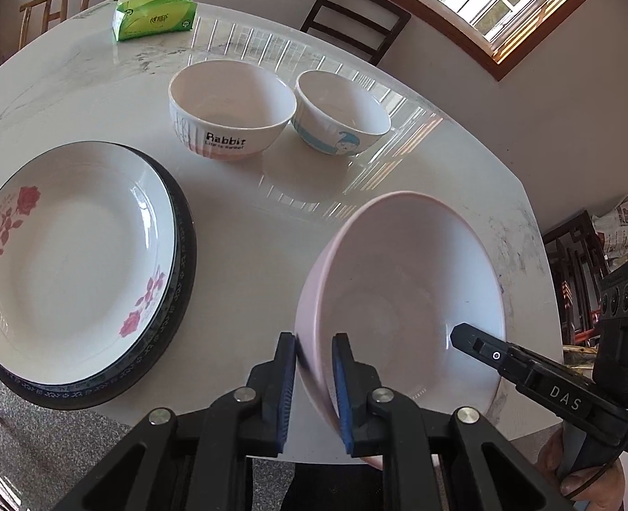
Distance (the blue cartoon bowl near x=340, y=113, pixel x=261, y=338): 0.28 metres.
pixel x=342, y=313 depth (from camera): 0.17 metres.
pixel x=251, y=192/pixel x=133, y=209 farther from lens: Pixel x=251, y=192.
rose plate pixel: x=74, y=251
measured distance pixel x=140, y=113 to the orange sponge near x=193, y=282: Not in this picture.
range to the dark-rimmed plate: 0.16 metres.
